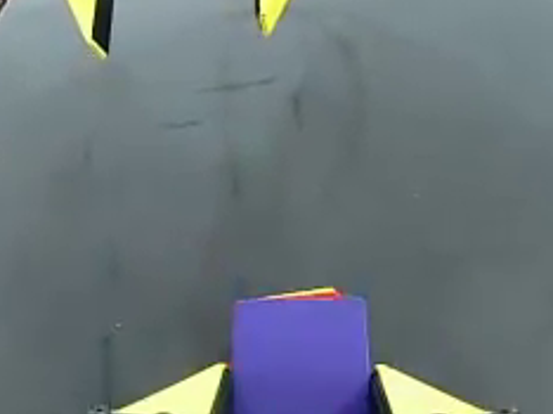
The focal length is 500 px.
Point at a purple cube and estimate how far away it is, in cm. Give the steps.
Pixel: (301, 351)
Opposite edges: (232, 364), (369, 361)
Apparent span = sqrt((369 - 232)**2 + (364 - 361)**2) = 137 px
True span ~ 3.1 cm
Depth = focal length * true span / apparent span = 500 * 3.1 / 137 = 11.3 cm
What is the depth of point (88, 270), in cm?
29.6
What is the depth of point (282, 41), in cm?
41.4
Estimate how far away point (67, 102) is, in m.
0.394
